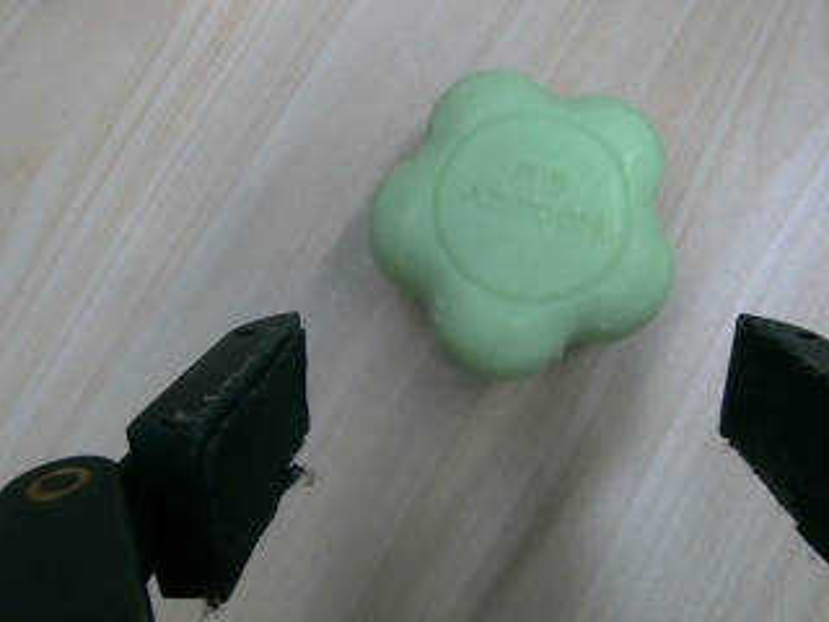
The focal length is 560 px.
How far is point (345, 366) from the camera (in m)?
0.142
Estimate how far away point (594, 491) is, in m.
0.139
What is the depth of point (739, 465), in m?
0.140
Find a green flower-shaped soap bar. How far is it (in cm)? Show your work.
Position in the image: (516, 234)
Opposite edges: (505, 74), (533, 368)
Span in the image = sqrt((533 - 505)^2 + (368 - 74)^2) = 295 px
Actual span ≈ 6.2 cm
Distance = focal length * actual span / span in the image = 560 * 6.2 / 295 = 11.8 cm
